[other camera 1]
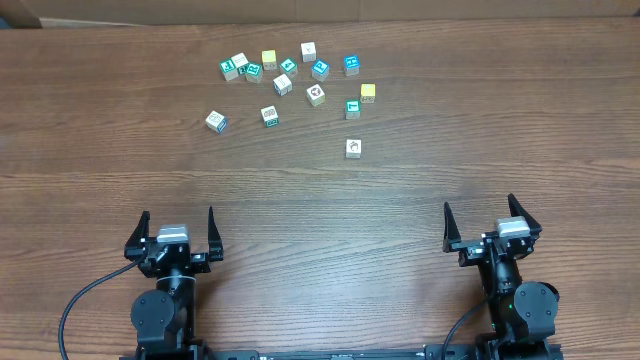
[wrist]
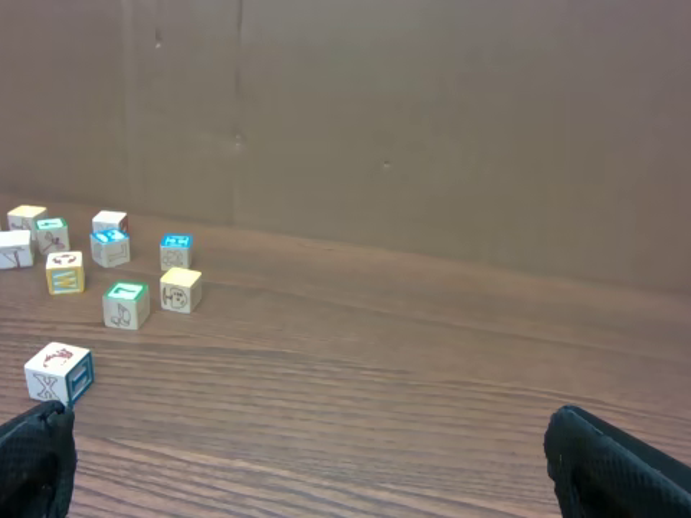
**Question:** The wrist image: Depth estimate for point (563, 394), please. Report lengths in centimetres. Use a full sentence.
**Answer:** Point (563, 394) is at a depth of 41.3 centimeters.

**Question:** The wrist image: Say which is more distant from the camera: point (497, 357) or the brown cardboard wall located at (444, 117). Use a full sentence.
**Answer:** As for point (497, 357) and the brown cardboard wall located at (444, 117), the farther away is the brown cardboard wall located at (444, 117).

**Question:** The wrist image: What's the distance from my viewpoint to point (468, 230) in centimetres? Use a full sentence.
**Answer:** The distance from the camera to point (468, 230) is 63.0 centimeters.

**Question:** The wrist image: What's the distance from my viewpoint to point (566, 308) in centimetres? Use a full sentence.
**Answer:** The z-distance from the camera to point (566, 308) is 56.2 centimeters.

